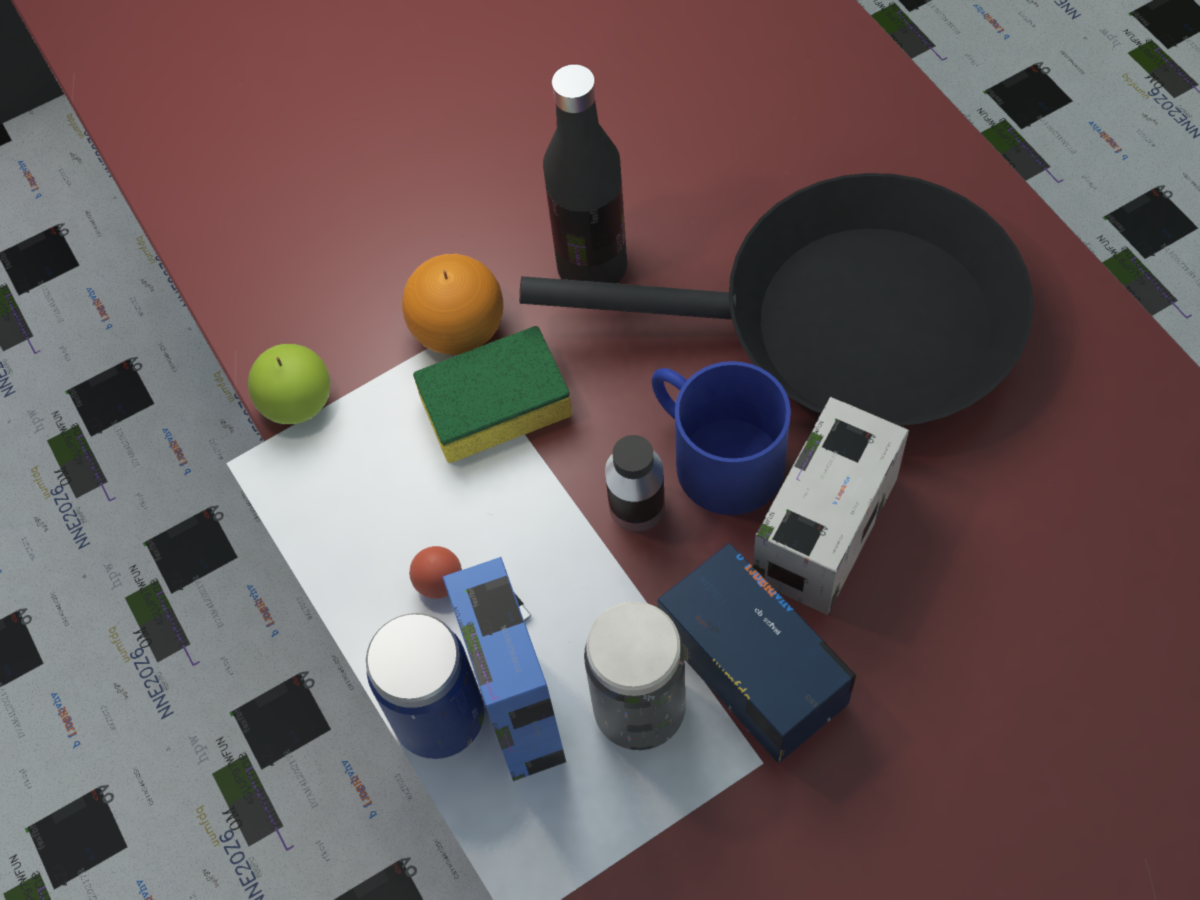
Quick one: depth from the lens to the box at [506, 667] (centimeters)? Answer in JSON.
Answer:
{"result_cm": 100}
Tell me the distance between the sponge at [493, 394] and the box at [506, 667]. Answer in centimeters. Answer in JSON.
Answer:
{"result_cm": 30}
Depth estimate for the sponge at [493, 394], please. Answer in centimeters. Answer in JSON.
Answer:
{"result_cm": 125}
